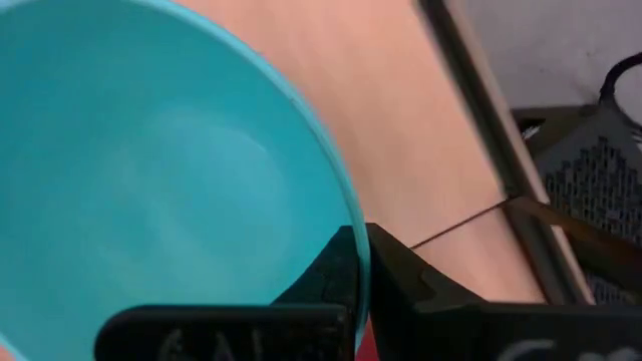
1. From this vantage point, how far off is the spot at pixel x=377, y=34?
Looks like 164 mm.
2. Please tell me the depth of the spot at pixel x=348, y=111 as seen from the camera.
Maybe 174 mm.
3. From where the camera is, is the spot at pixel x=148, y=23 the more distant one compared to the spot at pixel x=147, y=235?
no
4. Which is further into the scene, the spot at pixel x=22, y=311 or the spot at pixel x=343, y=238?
the spot at pixel x=22, y=311
